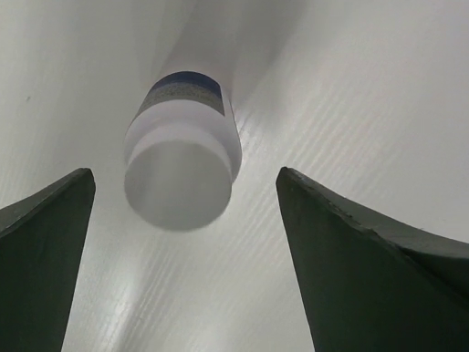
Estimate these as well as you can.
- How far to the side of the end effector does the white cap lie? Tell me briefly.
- For the white cap: 0.2 centimetres left.
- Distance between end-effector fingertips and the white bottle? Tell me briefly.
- Roughly 3.2 centimetres.
